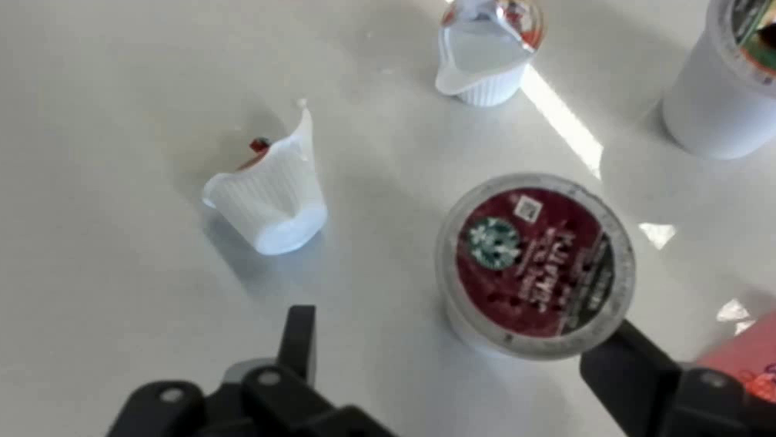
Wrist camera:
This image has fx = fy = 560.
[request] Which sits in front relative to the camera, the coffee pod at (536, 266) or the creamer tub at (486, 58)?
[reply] The coffee pod.
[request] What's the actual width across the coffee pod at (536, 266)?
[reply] Approximately 4.9 cm.
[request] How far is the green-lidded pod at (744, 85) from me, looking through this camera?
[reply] Approximately 15.9 cm.
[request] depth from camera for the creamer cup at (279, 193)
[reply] Approximately 18.6 cm.
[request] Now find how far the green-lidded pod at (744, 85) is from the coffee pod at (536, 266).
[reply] Approximately 8.2 cm.
